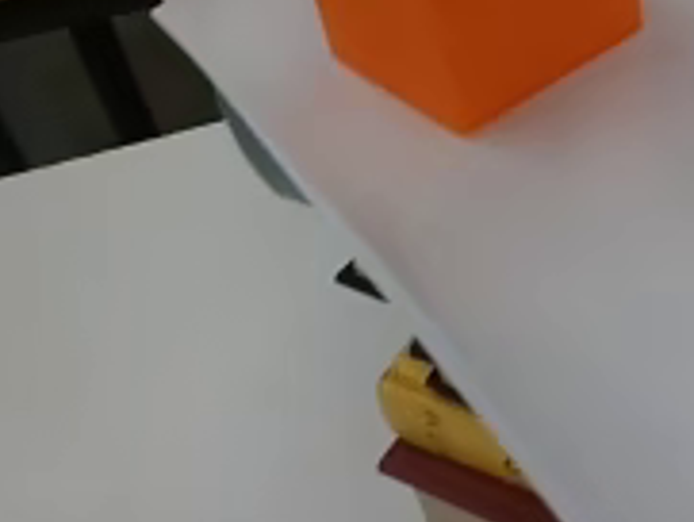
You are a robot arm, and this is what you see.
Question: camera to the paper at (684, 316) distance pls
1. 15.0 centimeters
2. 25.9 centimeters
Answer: 1

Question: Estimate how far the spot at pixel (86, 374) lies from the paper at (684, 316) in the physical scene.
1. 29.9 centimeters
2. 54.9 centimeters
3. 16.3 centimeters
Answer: 1

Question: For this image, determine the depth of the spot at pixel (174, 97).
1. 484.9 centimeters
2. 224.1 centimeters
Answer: 2

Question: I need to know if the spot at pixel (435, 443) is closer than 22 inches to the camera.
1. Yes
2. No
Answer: 1

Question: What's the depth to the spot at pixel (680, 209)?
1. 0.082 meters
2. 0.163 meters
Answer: 2

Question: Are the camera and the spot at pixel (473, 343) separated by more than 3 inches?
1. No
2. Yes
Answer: 2

